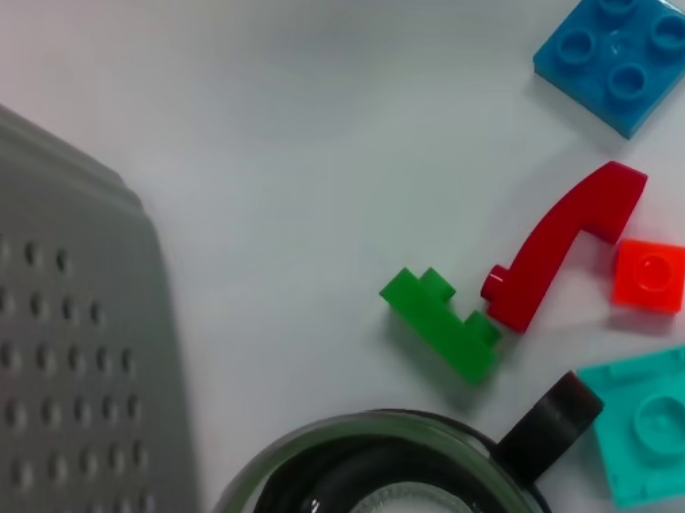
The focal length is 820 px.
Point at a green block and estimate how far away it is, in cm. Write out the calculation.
Position in the image: (443, 322)
Endpoints: (397, 273), (492, 364)
Size in the image = sqrt((492 - 397)**2 + (364 - 273)**2) = 132 px
Actual size ~ 3.2 cm
Depth = focal length * actual size / size in the image = 820 * 3.2 / 132 = 19.9 cm
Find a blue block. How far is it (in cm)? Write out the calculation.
Position in the image: (622, 46)
Endpoints: (569, 12), (672, 87)
Size in the image = sqrt((672 - 569)**2 + (87 - 12)**2) = 127 px
Actual size ~ 3.2 cm
Depth = focal length * actual size / size in the image = 820 * 3.2 / 127 = 20.7 cm
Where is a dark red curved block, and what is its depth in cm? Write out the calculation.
Position in the image: (565, 245)
Endpoints: (492, 317), (638, 170)
Size in the image = sqrt((638 - 492)**2 + (317 - 170)**2) = 207 px
Actual size ~ 5.0 cm
Depth = focal length * actual size / size in the image = 820 * 5.0 / 207 = 19.8 cm
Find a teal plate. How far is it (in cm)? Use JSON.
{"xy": [666, 418], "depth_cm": 18.8}
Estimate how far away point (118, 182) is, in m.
0.219
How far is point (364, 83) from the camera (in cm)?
22.6
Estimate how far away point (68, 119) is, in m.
0.243
